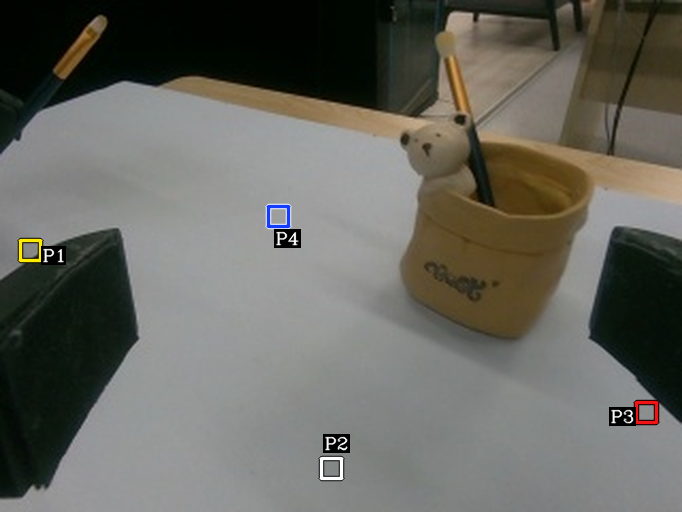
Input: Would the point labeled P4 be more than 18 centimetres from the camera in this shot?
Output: Yes.
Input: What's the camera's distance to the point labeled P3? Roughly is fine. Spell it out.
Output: Twenty centimetres.
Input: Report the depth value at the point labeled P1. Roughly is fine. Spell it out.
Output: Thirty-three centimetres.
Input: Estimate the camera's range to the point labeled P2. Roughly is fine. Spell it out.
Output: Nineteen centimetres.
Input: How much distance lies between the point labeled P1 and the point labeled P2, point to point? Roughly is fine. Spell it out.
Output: Twenty-eight centimetres.
